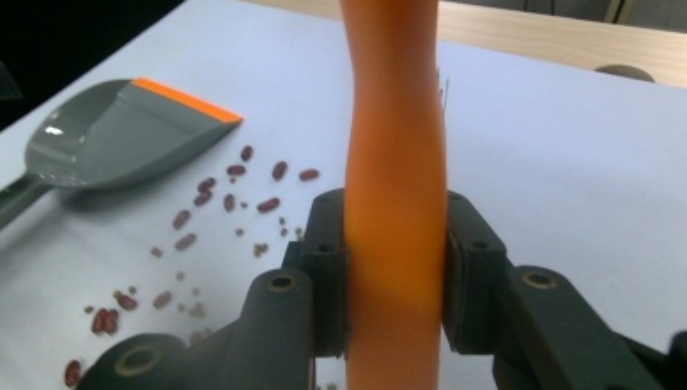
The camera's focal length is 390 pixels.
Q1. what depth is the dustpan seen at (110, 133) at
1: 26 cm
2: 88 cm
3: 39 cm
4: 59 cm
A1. 3: 39 cm

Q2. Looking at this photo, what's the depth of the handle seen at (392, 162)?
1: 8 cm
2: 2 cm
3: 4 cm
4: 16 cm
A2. 1: 8 cm

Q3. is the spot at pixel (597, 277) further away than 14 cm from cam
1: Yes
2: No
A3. 1: Yes

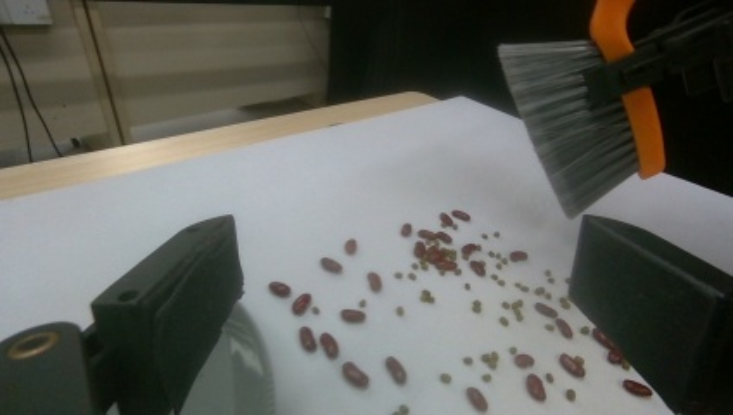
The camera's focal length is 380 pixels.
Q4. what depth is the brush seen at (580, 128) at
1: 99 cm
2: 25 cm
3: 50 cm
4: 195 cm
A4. 2: 25 cm

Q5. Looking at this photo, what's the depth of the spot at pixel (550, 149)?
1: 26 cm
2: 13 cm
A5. 1: 26 cm

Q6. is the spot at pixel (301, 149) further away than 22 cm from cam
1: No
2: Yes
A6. 2: Yes

